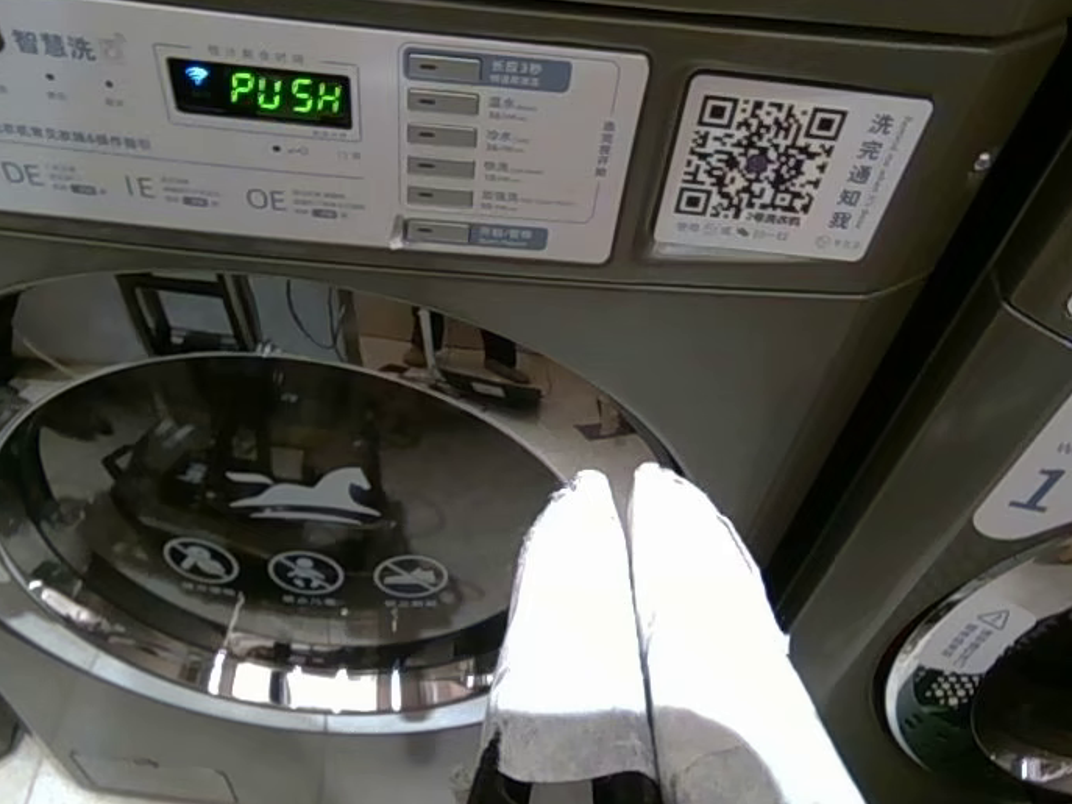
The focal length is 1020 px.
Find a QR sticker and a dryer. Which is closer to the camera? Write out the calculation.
QR sticker: pixel (760, 145), depth ≈ 42.6 cm
Dryer: pixel (74, 263), depth ≈ 47.8 cm
Depths: 42.6 < 47.8
Closer to the camera: QR sticker
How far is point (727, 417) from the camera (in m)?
0.580
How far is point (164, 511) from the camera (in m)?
0.681
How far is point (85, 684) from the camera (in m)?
0.898
